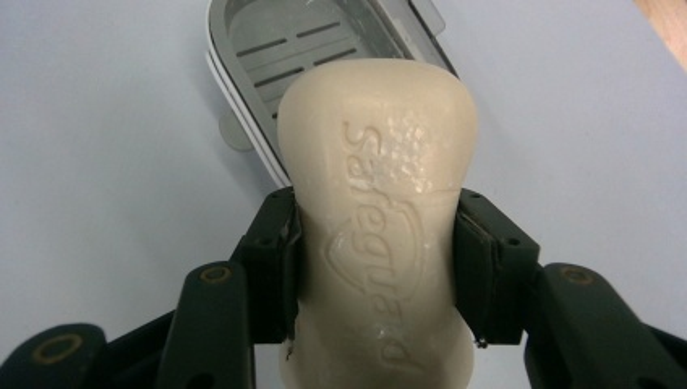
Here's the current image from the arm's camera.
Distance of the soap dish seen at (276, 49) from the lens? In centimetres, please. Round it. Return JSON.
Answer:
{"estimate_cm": 16}
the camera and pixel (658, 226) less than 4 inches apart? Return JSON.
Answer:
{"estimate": false}
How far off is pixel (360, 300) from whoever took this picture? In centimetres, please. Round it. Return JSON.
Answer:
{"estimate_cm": 8}
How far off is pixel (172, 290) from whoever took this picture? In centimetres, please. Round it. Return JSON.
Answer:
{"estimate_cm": 18}
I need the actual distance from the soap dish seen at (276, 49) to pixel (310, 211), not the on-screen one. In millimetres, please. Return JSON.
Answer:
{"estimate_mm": 111}
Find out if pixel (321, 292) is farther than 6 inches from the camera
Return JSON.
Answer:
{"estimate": false}
